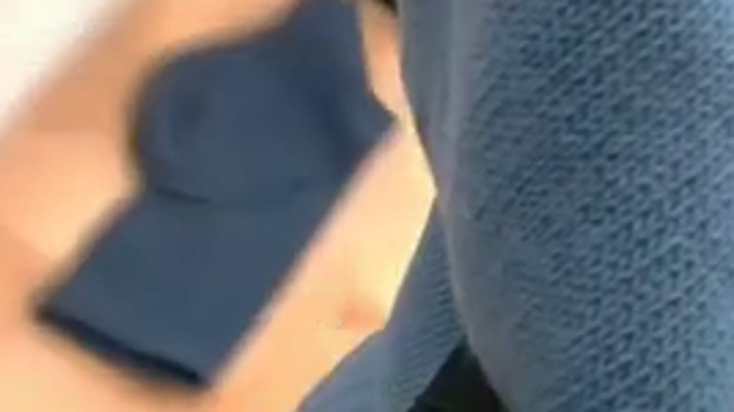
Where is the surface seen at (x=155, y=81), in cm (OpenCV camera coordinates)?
(-10.5, -6.4, 46.3)

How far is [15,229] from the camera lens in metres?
0.402

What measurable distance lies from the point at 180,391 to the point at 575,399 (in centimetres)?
34.8

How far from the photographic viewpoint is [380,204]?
504 mm

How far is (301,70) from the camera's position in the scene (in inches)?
19.63

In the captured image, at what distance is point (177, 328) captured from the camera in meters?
0.398

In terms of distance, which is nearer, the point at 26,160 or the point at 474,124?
the point at 474,124

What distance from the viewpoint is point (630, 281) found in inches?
2.65

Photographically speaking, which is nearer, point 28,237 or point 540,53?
point 540,53

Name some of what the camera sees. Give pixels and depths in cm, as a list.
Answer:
- grey-blue knit cloth [652, 108]: 6.7 cm

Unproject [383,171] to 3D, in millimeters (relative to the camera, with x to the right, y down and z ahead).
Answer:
(11, -20, 518)

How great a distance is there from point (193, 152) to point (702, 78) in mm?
398

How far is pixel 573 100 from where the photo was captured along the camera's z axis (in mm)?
69

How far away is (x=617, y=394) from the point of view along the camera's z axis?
6.7cm

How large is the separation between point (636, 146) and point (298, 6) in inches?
18.53

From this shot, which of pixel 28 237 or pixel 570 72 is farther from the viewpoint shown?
pixel 28 237

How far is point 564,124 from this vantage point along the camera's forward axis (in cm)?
6.9
